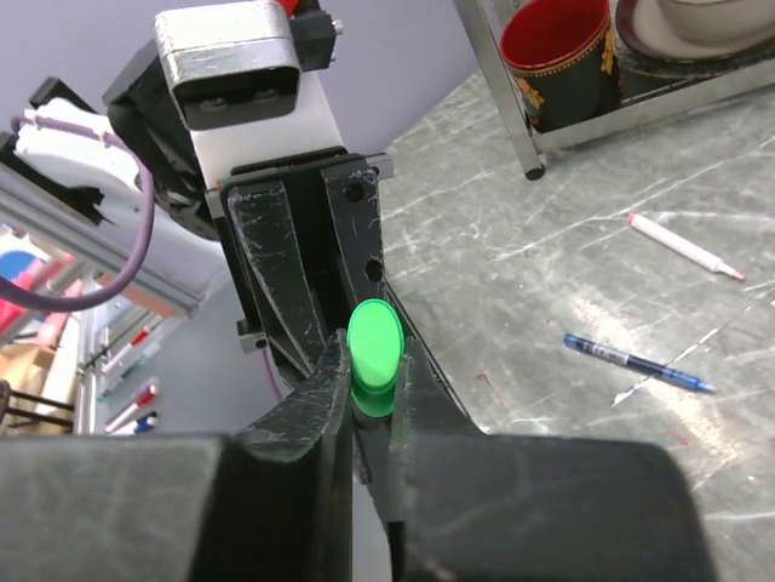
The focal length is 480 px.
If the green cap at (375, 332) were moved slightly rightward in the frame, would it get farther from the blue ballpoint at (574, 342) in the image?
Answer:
no
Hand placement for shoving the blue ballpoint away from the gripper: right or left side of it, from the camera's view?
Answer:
left
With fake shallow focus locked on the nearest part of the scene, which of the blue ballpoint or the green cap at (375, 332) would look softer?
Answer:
the blue ballpoint
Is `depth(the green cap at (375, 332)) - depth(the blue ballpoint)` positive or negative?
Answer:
negative
